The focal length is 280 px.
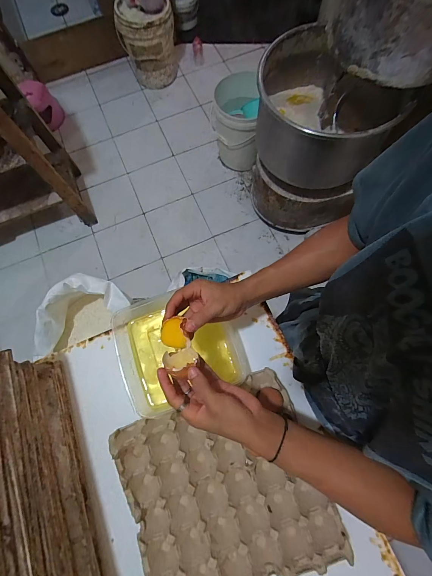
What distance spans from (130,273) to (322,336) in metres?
1.181

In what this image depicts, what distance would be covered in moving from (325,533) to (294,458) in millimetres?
240

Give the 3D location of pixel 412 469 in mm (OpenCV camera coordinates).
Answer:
(176, 162, 248)

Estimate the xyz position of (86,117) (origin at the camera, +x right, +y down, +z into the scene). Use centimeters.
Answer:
(-78.4, -102.6, 167.8)

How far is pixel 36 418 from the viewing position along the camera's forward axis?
17.61 inches

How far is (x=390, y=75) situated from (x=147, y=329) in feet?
3.010

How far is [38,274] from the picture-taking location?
148.4cm

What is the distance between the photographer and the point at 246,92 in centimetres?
131.8

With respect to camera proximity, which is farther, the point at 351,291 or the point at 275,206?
the point at 275,206

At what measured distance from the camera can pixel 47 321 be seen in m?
0.840

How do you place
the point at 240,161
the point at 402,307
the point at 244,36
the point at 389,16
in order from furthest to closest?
the point at 244,36, the point at 240,161, the point at 389,16, the point at 402,307

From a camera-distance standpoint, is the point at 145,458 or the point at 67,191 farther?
the point at 67,191

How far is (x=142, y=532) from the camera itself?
0.450 meters

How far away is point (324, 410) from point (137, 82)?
2.088 m

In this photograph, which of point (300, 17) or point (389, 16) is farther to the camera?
point (300, 17)

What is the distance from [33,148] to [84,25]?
3.746ft

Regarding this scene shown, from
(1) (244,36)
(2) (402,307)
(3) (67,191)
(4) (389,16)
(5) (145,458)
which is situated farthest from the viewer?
(1) (244,36)

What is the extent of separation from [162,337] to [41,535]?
0.305 metres

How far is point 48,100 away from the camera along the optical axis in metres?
1.659

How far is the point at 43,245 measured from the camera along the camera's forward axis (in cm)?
151.2

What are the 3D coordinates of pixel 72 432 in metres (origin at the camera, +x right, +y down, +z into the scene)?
(-0.257, 0.258, 0.496)

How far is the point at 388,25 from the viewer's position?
0.661m

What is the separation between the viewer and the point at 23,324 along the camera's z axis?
1.411 m
